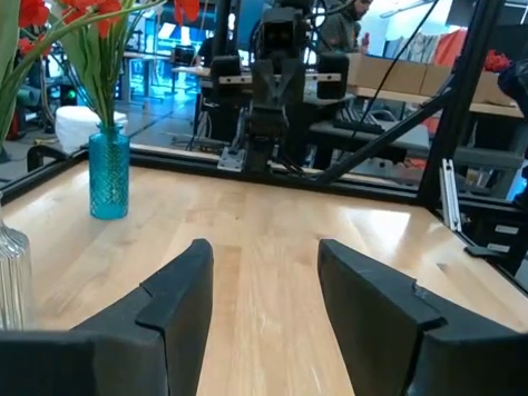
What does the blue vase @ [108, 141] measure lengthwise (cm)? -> ~12.6 centimetres
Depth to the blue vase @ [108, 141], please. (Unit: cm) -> ~48.5 centimetres
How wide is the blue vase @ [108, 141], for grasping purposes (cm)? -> ~5.2 centimetres
